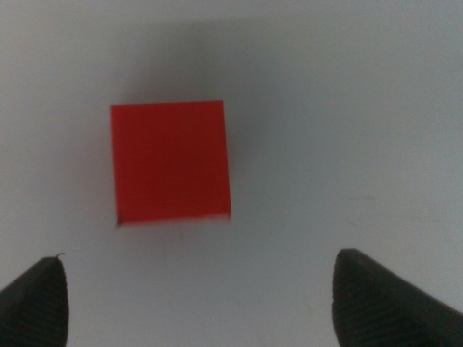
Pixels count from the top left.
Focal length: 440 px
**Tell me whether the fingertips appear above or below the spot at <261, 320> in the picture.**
In the picture, the fingertips are above the spot at <261, 320>.

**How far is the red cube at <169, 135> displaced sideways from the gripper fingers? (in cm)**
Something like 1.1 centimetres to the left.

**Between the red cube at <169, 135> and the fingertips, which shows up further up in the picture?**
In the picture, the red cube at <169, 135> appears further up.

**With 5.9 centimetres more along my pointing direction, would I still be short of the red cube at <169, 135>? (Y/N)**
Y

